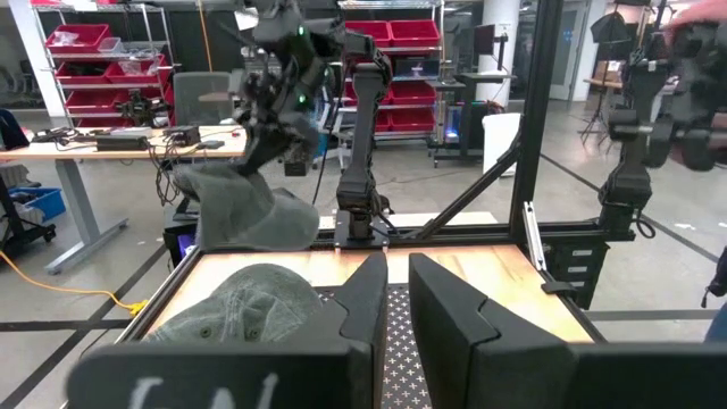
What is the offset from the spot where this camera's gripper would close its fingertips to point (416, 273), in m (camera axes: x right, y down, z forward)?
(0.002, -0.003, -0.019)

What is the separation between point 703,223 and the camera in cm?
282.9

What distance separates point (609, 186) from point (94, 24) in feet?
15.175

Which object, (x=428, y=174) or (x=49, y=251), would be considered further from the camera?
(x=428, y=174)

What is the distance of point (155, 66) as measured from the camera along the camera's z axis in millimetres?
3689

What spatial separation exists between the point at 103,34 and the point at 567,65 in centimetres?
565.2

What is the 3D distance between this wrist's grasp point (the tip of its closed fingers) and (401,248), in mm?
739

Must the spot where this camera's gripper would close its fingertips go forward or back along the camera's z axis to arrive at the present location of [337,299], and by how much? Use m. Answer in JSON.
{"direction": "back", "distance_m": 0.034}

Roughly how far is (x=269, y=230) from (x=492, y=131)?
326.3 centimetres

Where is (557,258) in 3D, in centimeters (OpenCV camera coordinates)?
(44.9, 11.8, 86.2)

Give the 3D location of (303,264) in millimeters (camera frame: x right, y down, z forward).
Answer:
(-135, 120, 794)

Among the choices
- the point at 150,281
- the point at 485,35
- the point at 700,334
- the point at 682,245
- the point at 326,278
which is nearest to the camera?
the point at 326,278

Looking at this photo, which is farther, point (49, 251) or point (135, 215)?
point (135, 215)

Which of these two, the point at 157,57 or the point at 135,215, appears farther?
the point at 157,57

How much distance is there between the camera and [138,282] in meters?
2.227

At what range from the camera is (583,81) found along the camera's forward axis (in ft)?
16.582

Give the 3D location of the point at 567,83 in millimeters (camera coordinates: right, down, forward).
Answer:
(2885, -1792, 5241)

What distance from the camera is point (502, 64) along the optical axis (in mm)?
3584

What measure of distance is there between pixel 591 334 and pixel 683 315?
188.0 cm

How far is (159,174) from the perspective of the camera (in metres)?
2.119

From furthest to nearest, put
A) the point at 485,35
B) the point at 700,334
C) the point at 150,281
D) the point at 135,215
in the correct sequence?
the point at 485,35 → the point at 135,215 → the point at 150,281 → the point at 700,334

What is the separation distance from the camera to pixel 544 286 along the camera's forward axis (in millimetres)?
698

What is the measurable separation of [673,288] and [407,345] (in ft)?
7.576

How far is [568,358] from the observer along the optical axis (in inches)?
1.42

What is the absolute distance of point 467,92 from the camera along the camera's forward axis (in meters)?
3.638

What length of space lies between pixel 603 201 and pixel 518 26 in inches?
138.33

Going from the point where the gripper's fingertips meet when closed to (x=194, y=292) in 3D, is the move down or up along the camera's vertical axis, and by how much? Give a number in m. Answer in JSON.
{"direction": "down", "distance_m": 0.142}
